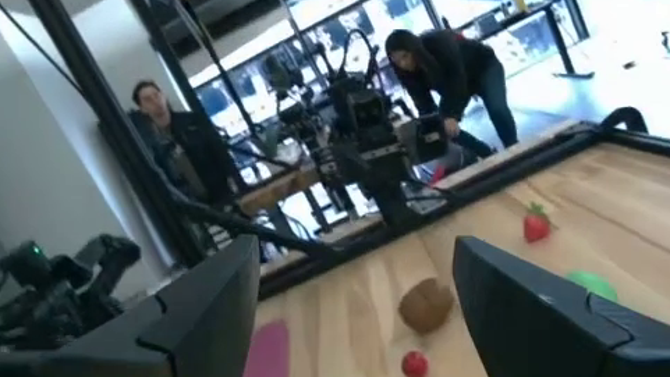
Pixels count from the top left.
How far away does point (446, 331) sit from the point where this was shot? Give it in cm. Around 52 centimetres
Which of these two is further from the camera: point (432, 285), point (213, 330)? Point (432, 285)
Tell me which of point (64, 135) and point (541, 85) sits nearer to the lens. Point (64, 135)
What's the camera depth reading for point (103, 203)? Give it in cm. Around 413 centimetres
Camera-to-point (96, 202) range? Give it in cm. Around 413 centimetres
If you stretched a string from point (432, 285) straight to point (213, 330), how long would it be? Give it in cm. Around 50 centimetres
